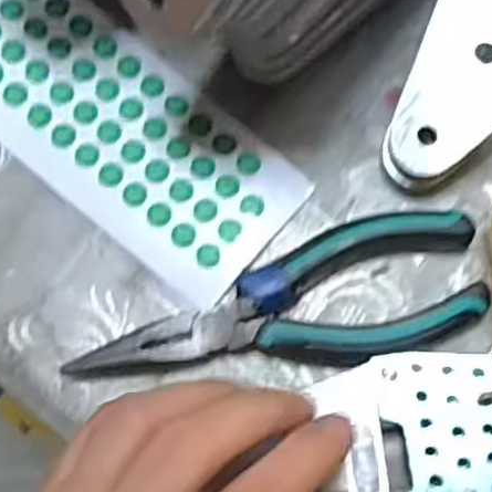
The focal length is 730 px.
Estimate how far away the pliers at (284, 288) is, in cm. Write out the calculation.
Edge pixels: (99, 376), (483, 282)
True size across the view ~ 15.1 cm
Size in pixels = sqrt((483 - 99)**2 + (376 - 282)**2) = 395 px
Distance from the camera = focal length * true size / size in pixels = 730 * 15.1 / 395 = 27.9 cm
